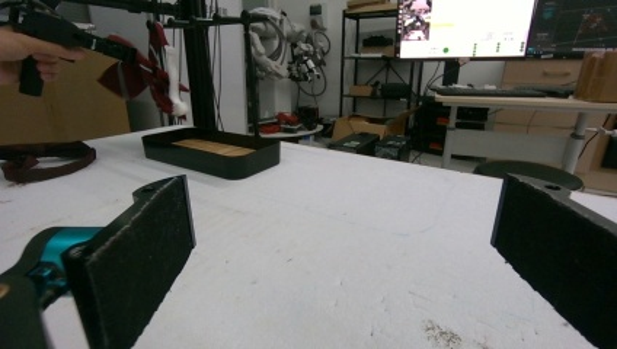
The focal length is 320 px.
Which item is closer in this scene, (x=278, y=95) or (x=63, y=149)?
(x=63, y=149)

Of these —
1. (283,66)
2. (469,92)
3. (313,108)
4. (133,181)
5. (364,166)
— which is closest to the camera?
(133,181)

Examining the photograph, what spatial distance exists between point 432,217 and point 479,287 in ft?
0.318

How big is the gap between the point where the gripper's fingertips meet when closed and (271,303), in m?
0.109

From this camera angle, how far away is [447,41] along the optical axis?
1546 millimetres

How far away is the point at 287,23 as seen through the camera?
286.4 centimetres

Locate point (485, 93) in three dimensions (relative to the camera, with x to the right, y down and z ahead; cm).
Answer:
(75.8, -34.3, 134.9)

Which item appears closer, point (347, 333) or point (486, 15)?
point (347, 333)

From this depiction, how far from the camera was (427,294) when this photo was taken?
0.196 meters

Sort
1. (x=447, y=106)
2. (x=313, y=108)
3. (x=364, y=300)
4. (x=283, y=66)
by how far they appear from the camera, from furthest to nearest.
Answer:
(x=313, y=108)
(x=283, y=66)
(x=447, y=106)
(x=364, y=300)

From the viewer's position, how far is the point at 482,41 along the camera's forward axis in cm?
149.8

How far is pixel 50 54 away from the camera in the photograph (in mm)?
402

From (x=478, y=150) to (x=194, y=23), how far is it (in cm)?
170.1

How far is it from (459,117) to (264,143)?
2501 mm

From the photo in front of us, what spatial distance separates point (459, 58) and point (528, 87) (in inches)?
13.71

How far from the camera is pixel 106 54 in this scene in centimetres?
43.9

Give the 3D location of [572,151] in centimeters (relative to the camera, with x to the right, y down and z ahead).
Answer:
(129.2, -10.7, 153.4)

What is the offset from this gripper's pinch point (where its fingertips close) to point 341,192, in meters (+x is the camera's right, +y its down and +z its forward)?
(0.027, 0.014, 0.234)

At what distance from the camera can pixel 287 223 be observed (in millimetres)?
282

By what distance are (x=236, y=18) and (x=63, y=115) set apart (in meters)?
1.395

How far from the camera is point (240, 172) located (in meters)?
0.383

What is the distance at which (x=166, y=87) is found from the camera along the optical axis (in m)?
0.484

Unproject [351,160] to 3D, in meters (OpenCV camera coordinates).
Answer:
(0.062, -0.019, 0.458)

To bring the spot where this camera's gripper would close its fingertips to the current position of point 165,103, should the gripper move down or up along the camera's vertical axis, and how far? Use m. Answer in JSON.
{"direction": "up", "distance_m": 0.115}

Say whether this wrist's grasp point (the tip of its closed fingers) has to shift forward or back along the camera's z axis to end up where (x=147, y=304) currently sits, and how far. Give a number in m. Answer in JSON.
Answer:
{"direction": "back", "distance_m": 0.044}

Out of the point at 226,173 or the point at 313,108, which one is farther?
the point at 313,108
